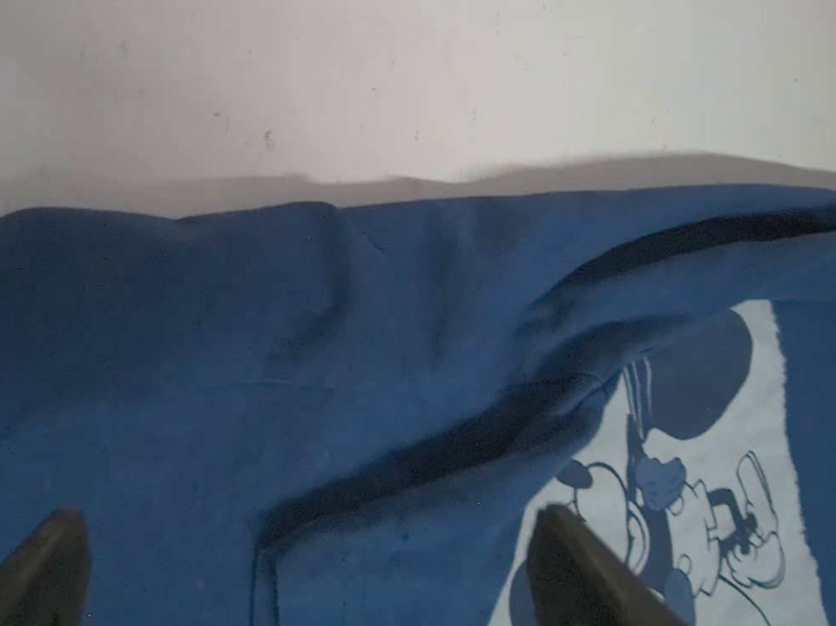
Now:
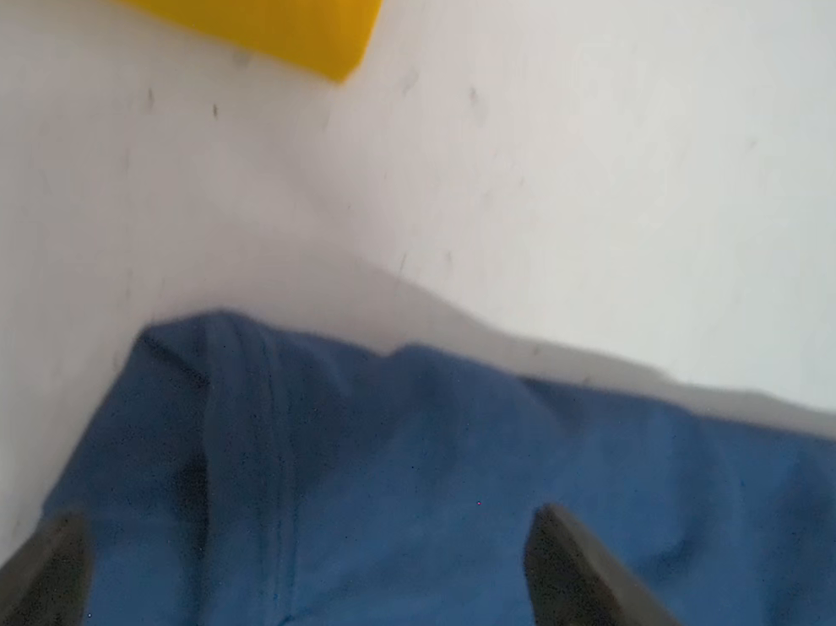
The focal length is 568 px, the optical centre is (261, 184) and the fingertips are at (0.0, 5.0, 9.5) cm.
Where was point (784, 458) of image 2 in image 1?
[417, 219]
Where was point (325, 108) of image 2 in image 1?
out of view
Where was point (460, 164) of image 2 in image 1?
out of view
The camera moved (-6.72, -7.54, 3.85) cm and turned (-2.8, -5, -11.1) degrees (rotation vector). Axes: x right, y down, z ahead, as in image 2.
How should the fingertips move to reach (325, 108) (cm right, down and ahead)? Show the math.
Match in image 1: out of view, so can't triangulate
Estimated depth ≈ 13.8 cm
Right of the camera ≈ 1.6 cm
Down from the camera ≈ -1.7 cm
From the fingertips = (right, down, depth) - fingertips = (1.6, -1.7, 13.8) - (0.0, 5.0, 9.5) = (1.6, -6.7, 4.3) cm
Between the fingers? no
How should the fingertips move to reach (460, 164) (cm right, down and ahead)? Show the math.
Match in image 1: out of view, so can't triangulate
Estimated depth ≈ 14.8 cm
Right of the camera = (x - centre x) · depth / focal length = (460 - 261) · 14.8 / 568 = 5.2 cm
Down from the camera = (y - centre y) · depth / focal length = (164 - 184) · 14.8 / 568 = -0.5 cm
From the fingertips = (right, down, depth) - fingertips = (5.2, -0.5, 14.8) - (0.0, 5.0, 9.5) = (5.2, -5.5, 5.3) cm
Between the fingers? no
